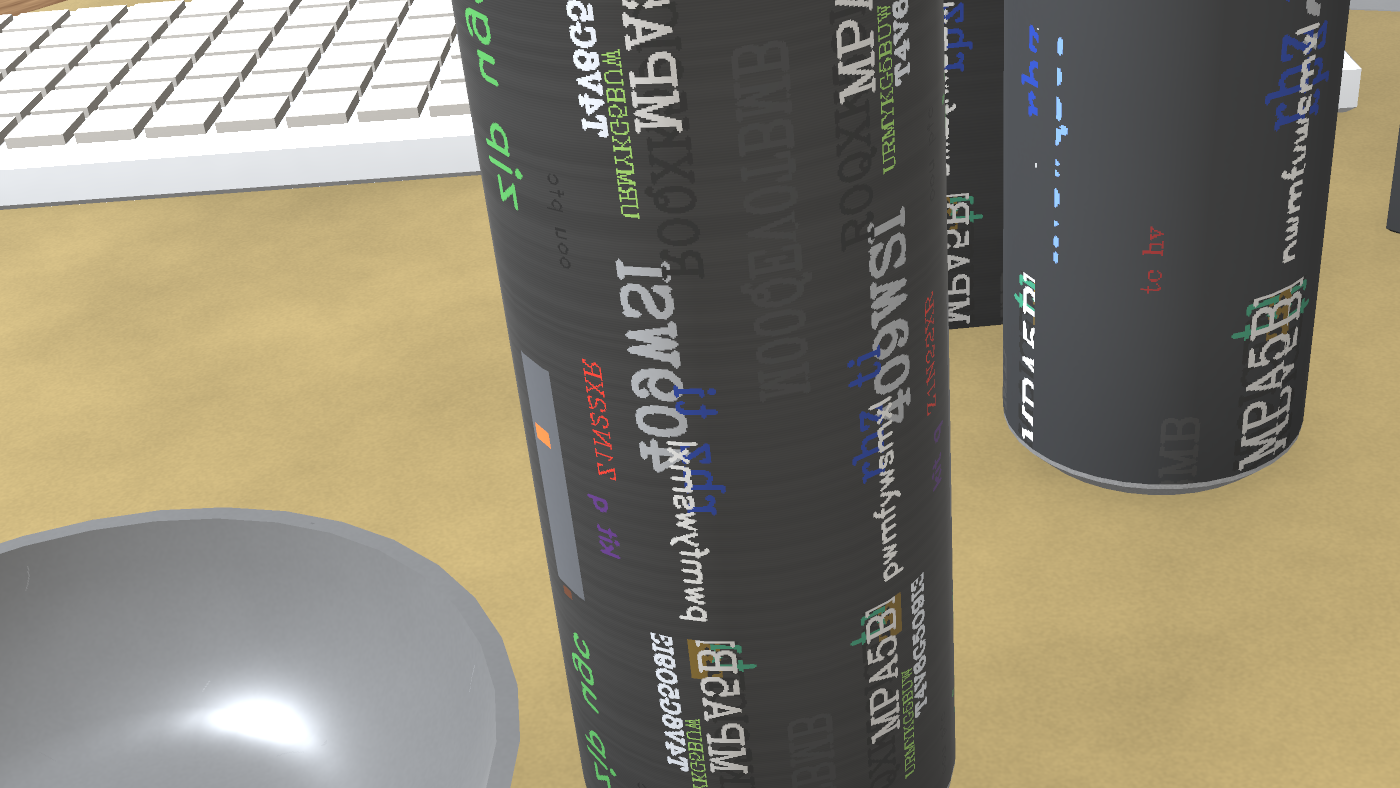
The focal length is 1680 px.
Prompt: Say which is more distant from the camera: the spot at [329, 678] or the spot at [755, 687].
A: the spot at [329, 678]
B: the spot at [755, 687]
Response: A: the spot at [329, 678]

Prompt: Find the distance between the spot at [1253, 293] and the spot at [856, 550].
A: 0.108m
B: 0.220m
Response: A: 0.108m

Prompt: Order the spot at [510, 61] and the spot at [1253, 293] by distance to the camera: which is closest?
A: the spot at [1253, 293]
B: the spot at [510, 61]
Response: B: the spot at [510, 61]

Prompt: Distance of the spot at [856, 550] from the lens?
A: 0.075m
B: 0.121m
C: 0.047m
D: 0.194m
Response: D: 0.194m

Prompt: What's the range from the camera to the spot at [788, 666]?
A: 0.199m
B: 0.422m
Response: A: 0.199m

